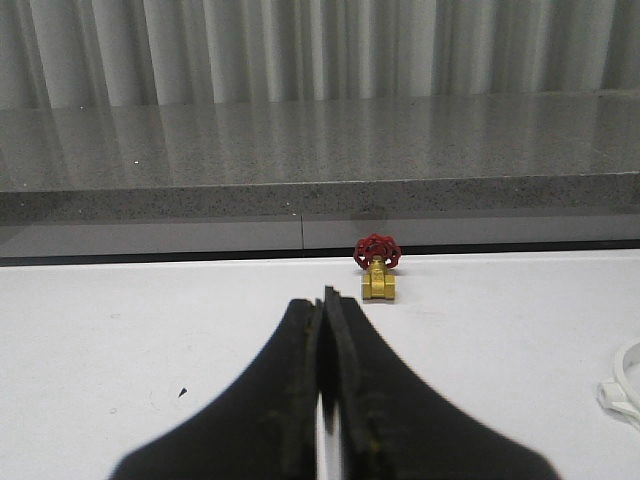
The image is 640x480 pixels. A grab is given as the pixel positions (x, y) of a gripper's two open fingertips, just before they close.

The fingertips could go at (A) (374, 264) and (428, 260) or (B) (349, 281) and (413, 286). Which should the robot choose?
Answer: B

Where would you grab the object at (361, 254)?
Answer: [[346, 283], [403, 281]]

